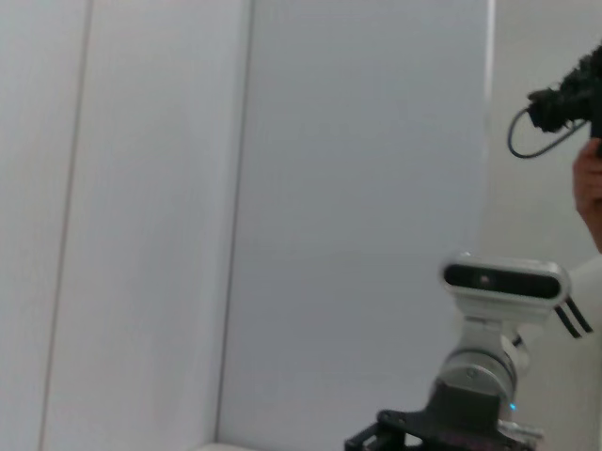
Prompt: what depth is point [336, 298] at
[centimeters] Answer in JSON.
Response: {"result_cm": 82.9}

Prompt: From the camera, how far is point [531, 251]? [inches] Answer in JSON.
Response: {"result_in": 54.0}

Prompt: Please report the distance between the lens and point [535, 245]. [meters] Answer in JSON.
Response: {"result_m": 1.370}

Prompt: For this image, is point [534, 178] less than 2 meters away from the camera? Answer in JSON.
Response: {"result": true}

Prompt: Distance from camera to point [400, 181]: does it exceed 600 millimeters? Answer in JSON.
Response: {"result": true}

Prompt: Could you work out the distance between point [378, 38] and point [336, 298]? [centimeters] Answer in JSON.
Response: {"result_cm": 38.5}

